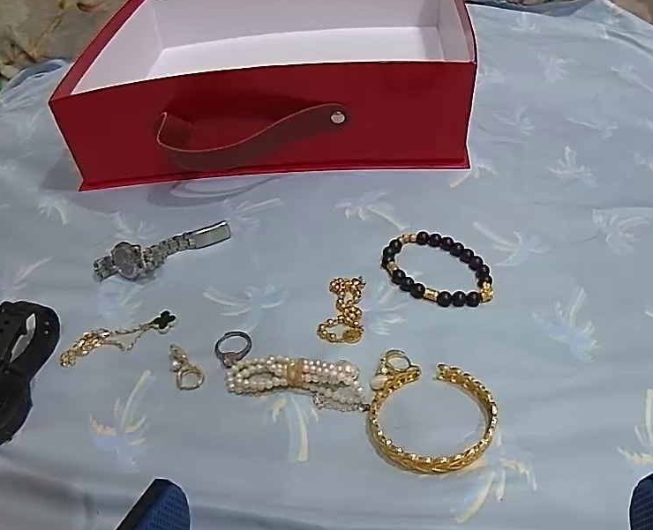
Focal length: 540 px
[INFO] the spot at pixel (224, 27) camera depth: 22.7 in
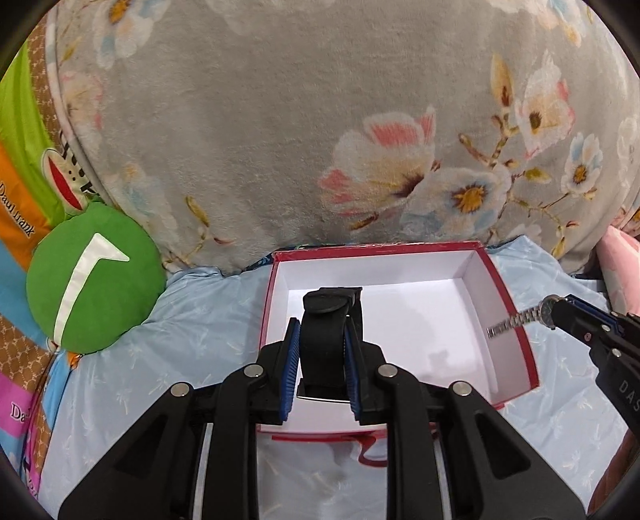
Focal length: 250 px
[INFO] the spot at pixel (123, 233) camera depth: 15.6 in
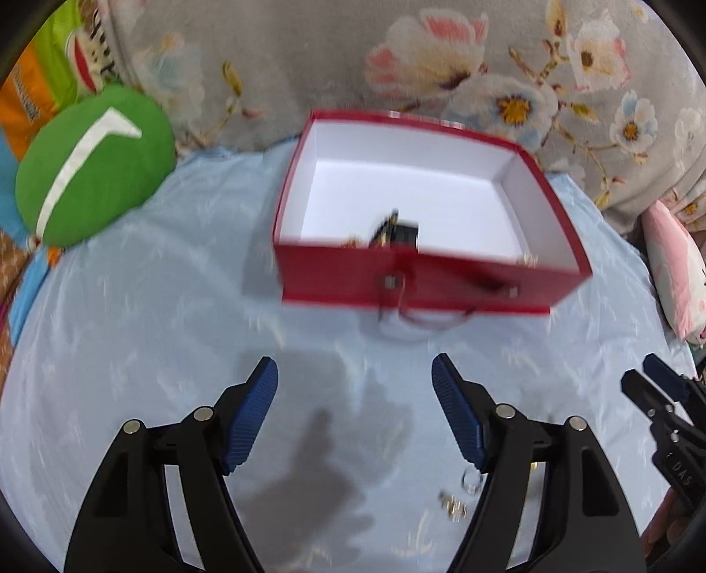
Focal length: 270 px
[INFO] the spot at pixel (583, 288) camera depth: 12.7 in
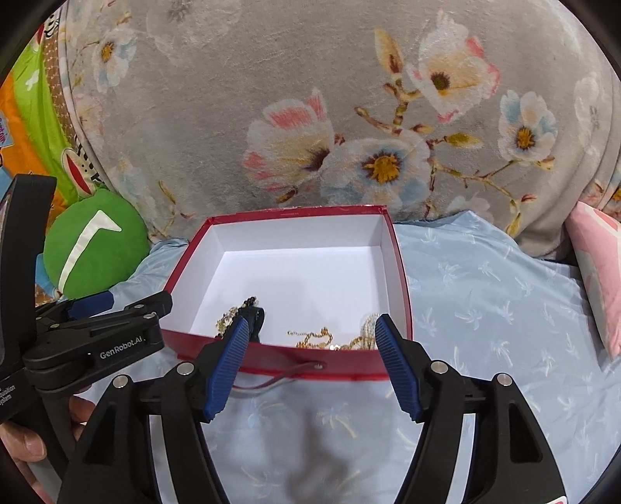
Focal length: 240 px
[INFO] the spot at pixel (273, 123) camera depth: 14.0 in
